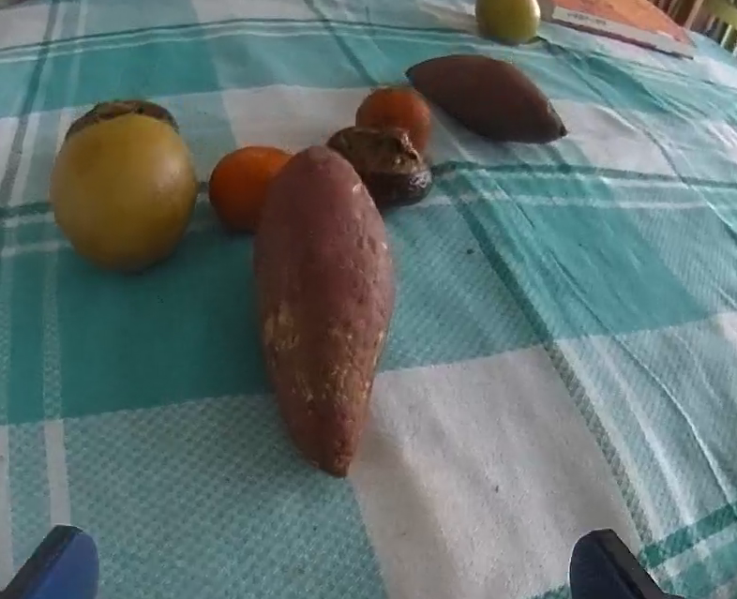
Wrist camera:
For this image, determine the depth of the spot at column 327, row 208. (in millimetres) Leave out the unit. 157
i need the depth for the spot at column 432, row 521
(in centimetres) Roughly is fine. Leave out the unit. 14
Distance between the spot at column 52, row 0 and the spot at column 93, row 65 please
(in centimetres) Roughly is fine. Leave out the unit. 14
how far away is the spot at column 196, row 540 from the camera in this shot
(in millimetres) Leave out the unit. 127
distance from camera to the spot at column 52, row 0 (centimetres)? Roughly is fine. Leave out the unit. 34
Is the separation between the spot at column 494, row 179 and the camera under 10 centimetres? no
